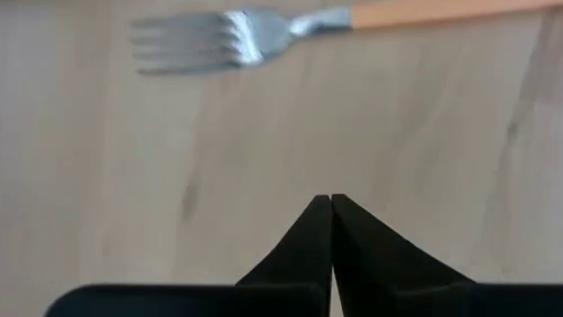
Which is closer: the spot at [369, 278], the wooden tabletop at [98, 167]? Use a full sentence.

Of the two, the spot at [369, 278] and the wooden tabletop at [98, 167], the one nearest the camera is the spot at [369, 278].

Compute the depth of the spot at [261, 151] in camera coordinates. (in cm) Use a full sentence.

The distance between the lens and the spot at [261, 151] is 17.6 centimeters.

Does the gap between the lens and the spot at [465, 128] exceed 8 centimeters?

yes

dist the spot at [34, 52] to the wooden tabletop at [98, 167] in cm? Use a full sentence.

The spot at [34, 52] and the wooden tabletop at [98, 167] are 6.1 centimeters apart.

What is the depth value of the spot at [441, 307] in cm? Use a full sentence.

The estimated depth of the spot at [441, 307] from the camera is 4.1 centimeters.

